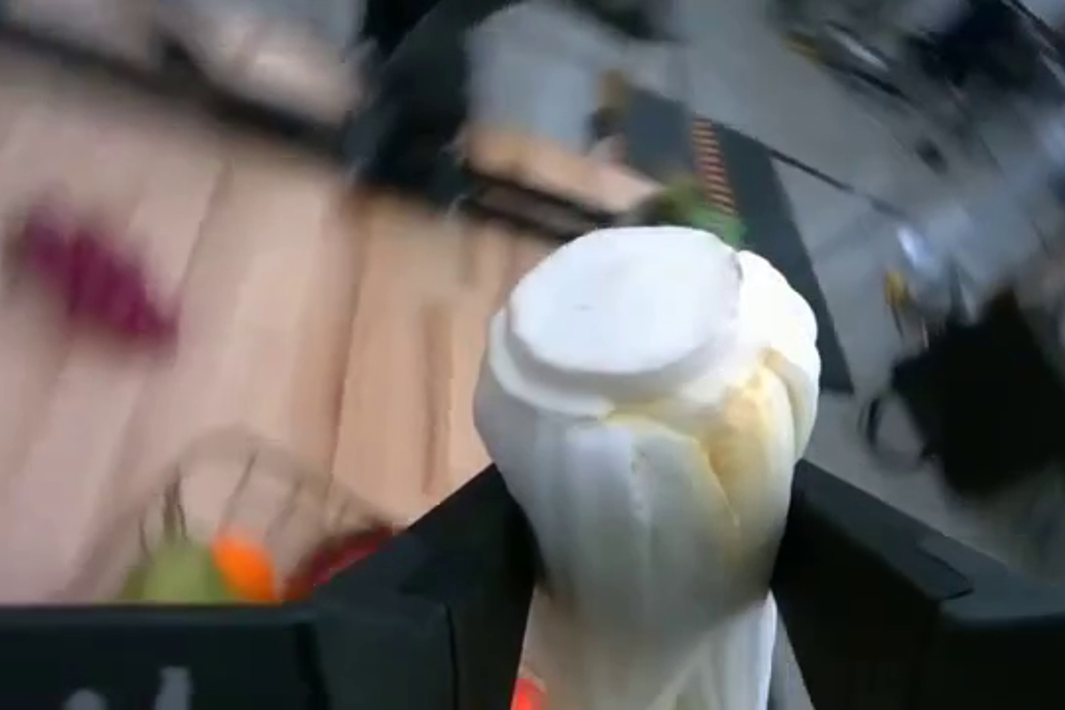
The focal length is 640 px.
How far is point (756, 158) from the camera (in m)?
3.044
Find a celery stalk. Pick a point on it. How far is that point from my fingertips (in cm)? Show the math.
Where the fingertips would meet: at (657, 465), depth ~ 10.9 cm
Celery stalk: at (645, 434), depth ~ 7.2 cm
Ahead = object depth - fingertip depth = 7.2 - 10.9 = -3.7 cm
Right of the fingertips ~ -0.5 cm
Down from the fingertips ~ -1.0 cm
Total distance = sqrt(ahead**2 + right**2 + down**2) = sqrt((-3.7)**2 + (-0.5)**2 + (-1.0)**2) = 3.9 cm
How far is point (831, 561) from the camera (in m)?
0.077
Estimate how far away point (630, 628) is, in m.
0.088
